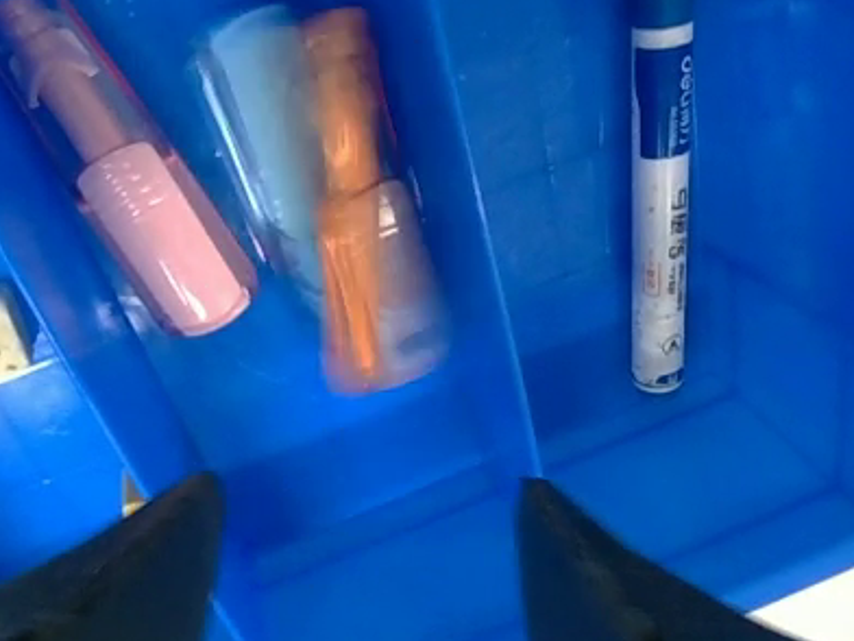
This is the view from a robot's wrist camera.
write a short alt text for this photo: a gripper's view down into a blue divided tray holding a white and blue marker and some colourful tube-like items.
Compute the lateral displacement of the pink bar near (144, 219) from the center of the fingertips. [centimeters] left: 5.1
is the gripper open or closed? it's open, with a wide gap between the two dark fingers.
Please say if the blue-capped white pen near (661, 134) is on the left or right of the tool. right
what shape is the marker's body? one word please cylindrical
Looking down the gripper's axis, how far ahead of the tips is the orange bar near (362, 197)? [centimeters] Number only. 8.5
Robot, is the light-blue bar near (253, 123) under 7 cm from your finger tips? No
